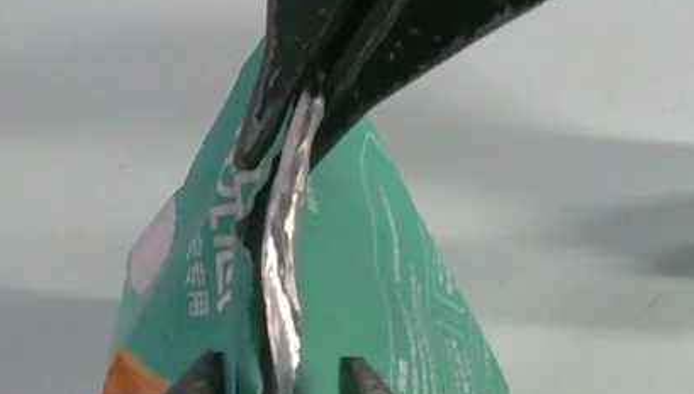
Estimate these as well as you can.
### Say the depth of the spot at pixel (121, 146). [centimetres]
56.5 cm

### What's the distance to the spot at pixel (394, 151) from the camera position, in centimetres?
54.1 cm

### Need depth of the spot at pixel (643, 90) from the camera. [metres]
0.550 m

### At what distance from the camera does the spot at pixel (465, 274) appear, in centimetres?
49.4 cm

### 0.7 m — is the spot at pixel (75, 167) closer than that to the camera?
Yep

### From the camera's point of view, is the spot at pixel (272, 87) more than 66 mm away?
Yep

